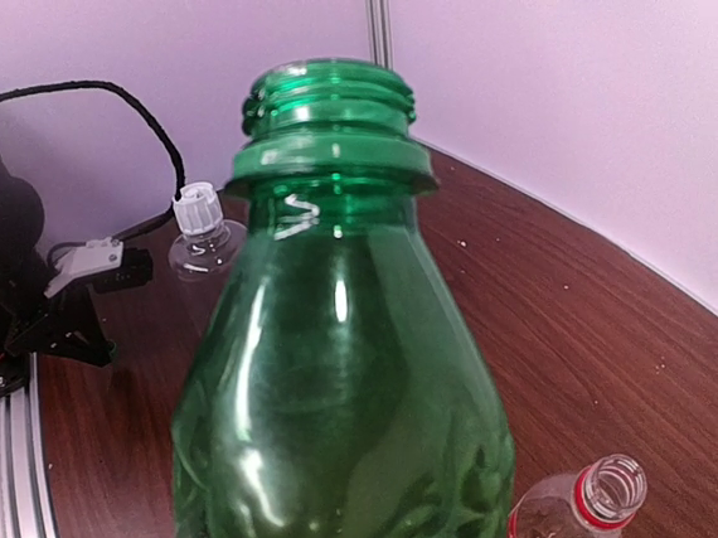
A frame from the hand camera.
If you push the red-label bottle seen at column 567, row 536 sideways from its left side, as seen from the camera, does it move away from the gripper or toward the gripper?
away from the gripper
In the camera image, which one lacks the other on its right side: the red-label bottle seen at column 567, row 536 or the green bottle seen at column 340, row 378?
the red-label bottle
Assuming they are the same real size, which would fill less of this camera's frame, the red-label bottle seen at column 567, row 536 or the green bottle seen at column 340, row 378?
the red-label bottle
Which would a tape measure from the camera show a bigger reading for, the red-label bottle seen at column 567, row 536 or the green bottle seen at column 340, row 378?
the red-label bottle
